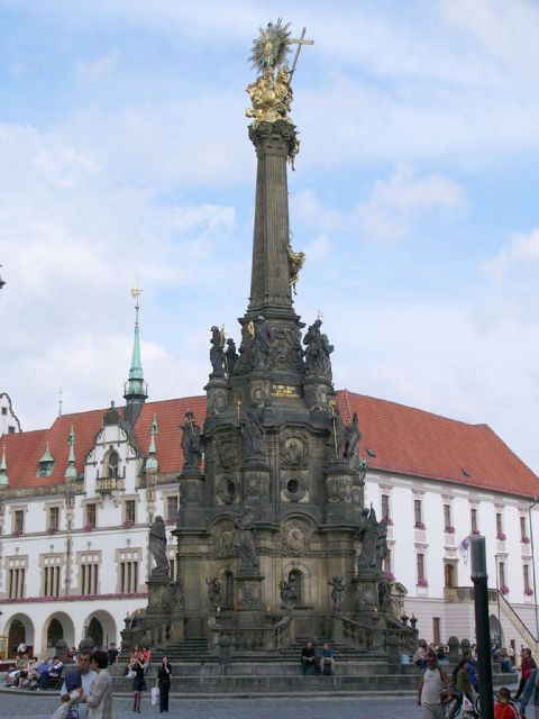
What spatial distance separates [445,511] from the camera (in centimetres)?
6406

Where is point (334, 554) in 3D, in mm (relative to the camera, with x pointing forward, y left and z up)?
(32406, -1766, -5329)

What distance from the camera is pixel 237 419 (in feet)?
110

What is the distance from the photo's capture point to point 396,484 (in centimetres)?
6128

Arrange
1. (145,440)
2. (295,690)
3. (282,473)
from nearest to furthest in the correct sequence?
(295,690), (282,473), (145,440)

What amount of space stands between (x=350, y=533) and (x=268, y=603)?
295 centimetres

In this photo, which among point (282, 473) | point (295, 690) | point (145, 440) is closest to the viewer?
point (295, 690)

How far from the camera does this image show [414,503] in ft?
204

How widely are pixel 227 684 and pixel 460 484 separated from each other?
130ft

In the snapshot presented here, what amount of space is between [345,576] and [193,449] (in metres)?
5.74

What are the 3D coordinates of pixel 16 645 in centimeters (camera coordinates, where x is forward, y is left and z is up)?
(6625, 1416, -1598)

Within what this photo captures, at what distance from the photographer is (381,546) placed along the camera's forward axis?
3288cm

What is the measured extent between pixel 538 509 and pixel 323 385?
4092 centimetres

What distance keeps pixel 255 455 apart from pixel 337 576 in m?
3.98

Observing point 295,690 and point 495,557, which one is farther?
point 495,557

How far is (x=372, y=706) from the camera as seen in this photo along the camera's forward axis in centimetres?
2508

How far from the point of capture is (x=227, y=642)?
1148 inches

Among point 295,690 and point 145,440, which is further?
point 145,440

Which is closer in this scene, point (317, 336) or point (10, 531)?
point (317, 336)

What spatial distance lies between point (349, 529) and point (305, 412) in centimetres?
362

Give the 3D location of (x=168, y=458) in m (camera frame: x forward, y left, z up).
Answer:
(62.69, 5.32, -5.26)

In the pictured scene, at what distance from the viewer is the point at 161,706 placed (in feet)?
78.2

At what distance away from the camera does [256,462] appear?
32.2m
